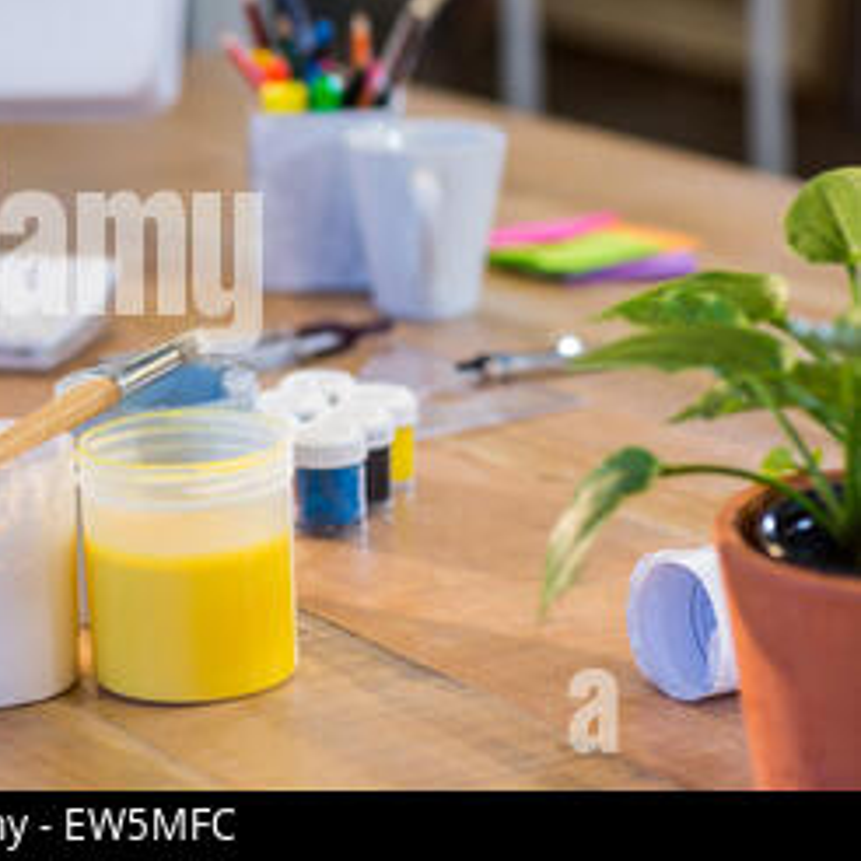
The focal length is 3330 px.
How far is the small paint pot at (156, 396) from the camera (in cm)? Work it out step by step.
Opposite edges: (55, 392), (247, 368)
Physical size across the line of sight ~ 7.4 cm
Size in the image = sqrt((247 - 55)**2 + (392 - 368)**2) = 193 px
Distance = focal length * physical size / size in the image = 3330 * 7.4 / 193 = 127.7 cm
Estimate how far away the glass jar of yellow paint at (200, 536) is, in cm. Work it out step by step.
Opposite edges: (187, 407), (187, 704)
Physical size across the line of sight ~ 10.2 cm
Size in the image = 704 - 407 = 297 px
Distance = focal length * physical size / size in the image = 3330 * 10.2 / 297 = 114.4 cm
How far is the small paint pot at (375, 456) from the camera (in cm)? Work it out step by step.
Opposite edges: (359, 403), (384, 505)
Physical size across the line of sight ~ 4.2 cm
Size in the image = sqrt((384 - 359)**2 + (505 - 403)**2) = 105 px
Distance = focal length * physical size / size in the image = 3330 * 4.2 / 105 = 133.2 cm
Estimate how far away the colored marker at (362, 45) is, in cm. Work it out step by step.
Opposite edges: (360, 11), (361, 69)
Physical size across the line of sight ~ 2.9 cm
Size in the image = sqrt((361 - 360)**2 + (69 - 11)**2) = 58 px
Distance = focal length * physical size / size in the image = 3330 * 2.9 / 58 = 166.5 cm
